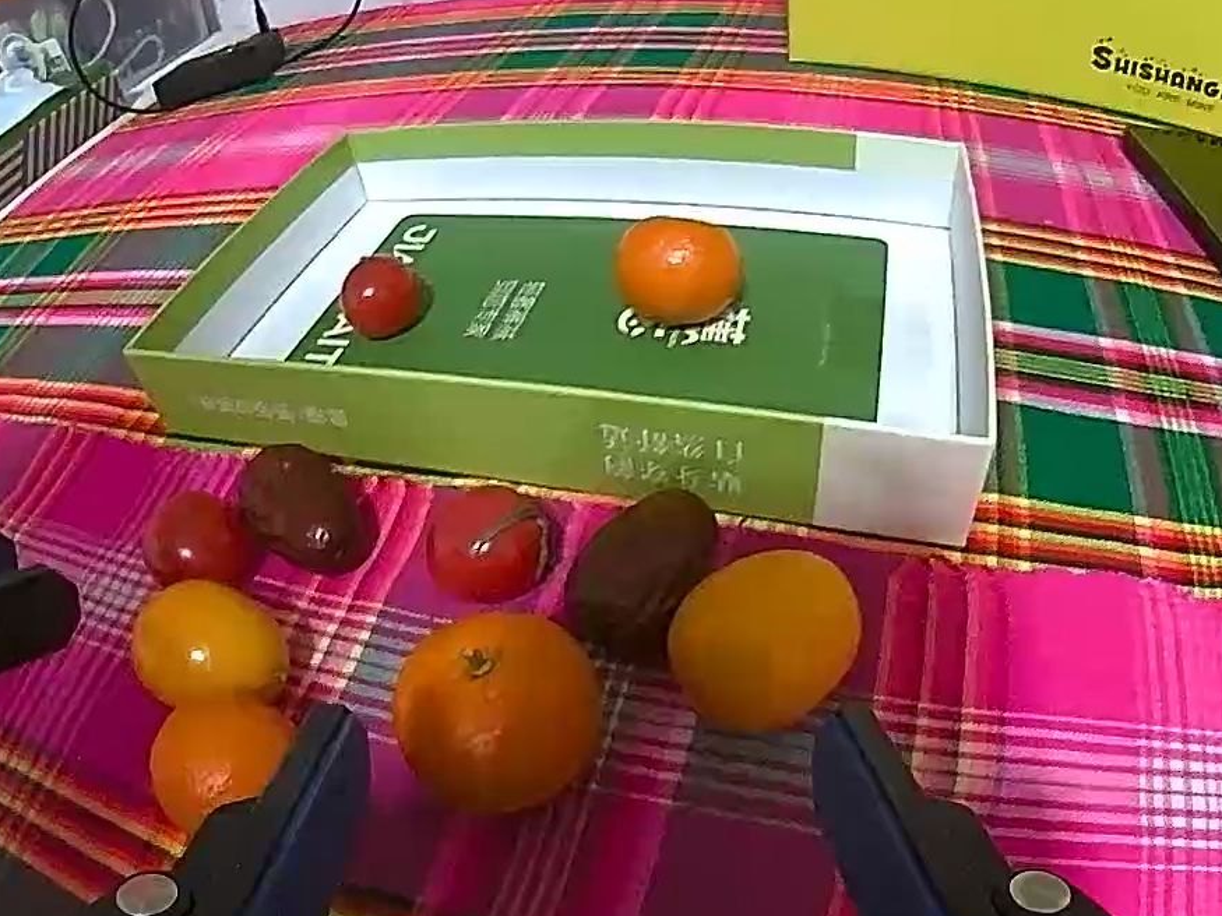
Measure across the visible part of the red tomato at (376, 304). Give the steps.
True size ≈ 2.8 cm
Edge pixels: (351, 329), (414, 267)
Size in the image = √((414 − 351)² + (329 − 267)²) = 88 px
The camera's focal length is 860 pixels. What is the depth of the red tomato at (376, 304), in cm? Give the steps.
Distance = focal length × true size ÷ size in the image = 860 × 2.8 ÷ 88 = 27.4 cm
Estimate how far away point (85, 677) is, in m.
0.203
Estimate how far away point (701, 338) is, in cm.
25.6
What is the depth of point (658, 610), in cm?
17.5
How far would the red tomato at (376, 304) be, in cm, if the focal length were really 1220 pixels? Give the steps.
Distance = focal length × true size ÷ size in the image = 1220 × 2.8 ÷ 88 = 38.8 cm
